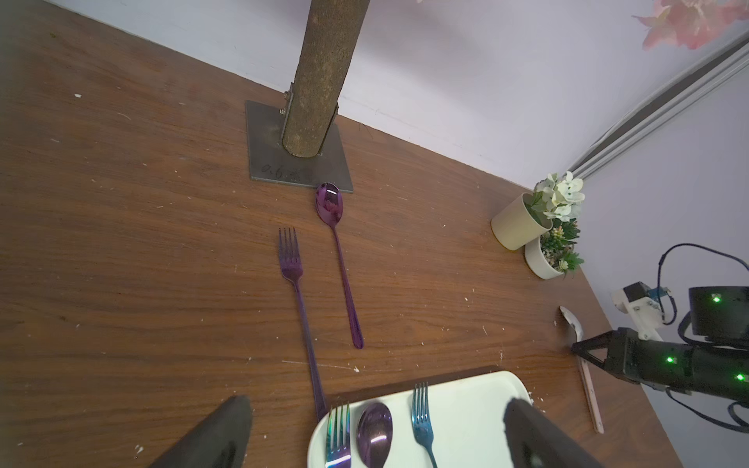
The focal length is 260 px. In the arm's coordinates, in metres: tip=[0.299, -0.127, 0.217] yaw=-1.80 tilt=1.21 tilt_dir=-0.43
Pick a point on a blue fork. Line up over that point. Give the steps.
Blue fork: at (339, 416)
Spot straight below the gripper: (270, 452)
Error right in the image ≈ 0.056 m
Error up in the image ≈ 0.028 m
Image right, in the arm's axes = (cos(yaw), sin(yaw)) = (cos(-1.80), sin(-1.80)) = (-0.227, -0.974)
Image up, in the arm's axes = (-sin(yaw), cos(yaw)) = (0.974, -0.227)
Move = error right × image right + error up × image up = 0.056 × (-0.227, -0.974) + 0.028 × (0.974, -0.227) = (0.015, -0.061) m
New position = tip + move = (0.299, -0.127) + (0.015, -0.061) = (0.314, -0.188) m
Length of the move = √(0.015² + (-0.061)²) = 0.063 m
Already lined up (within 0.02 m)? 0.063 ≥ 0.02, so no
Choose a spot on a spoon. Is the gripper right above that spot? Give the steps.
Spoon: at (375, 421)
Spot straight below the gripper: (270, 452)
Error right in the image ≈ 0.091 m
Error up in the image ≈ 0.025 m
Image right, in the arm's axes = (cos(yaw), sin(yaw)) = (cos(-1.80), sin(-1.80)) = (-0.227, -0.974)
Image up, in the arm's axes = (-sin(yaw), cos(yaw)) = (0.974, -0.227)
Move = error right × image right + error up × image up = 0.091 × (-0.227, -0.974) + 0.025 × (0.974, -0.227) = (0.004, -0.094) m
New position = tip + move = (0.299, -0.127) + (0.004, -0.094) = (0.303, -0.221) m
Length of the move = √(0.004² + (-0.094)²) = 0.094 m
Lined up (within 0.02 m)? 0.094 ≥ 0.02, so no
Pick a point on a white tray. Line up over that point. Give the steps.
White tray: at (469, 402)
Spot straight below the gripper: (270, 452)
Error right in the image ≈ 0.244 m
Error up in the image ≈ 0.060 m
Image right, in the arm's axes = (cos(yaw), sin(yaw)) = (cos(-1.80), sin(-1.80)) = (-0.227, -0.974)
Image up, in the arm's axes = (-sin(yaw), cos(yaw)) = (0.974, -0.227)
Move = error right × image right + error up × image up = 0.244 × (-0.227, -0.974) + 0.060 × (0.974, -0.227) = (0.003, -0.251) m
New position = tip + move = (0.299, -0.127) + (0.003, -0.251) = (0.302, -0.378) m
Length of the move = √(0.003² + (-0.251)²) = 0.251 m
Already lined up (within 0.02 m)? 0.251 ≥ 0.02, so no
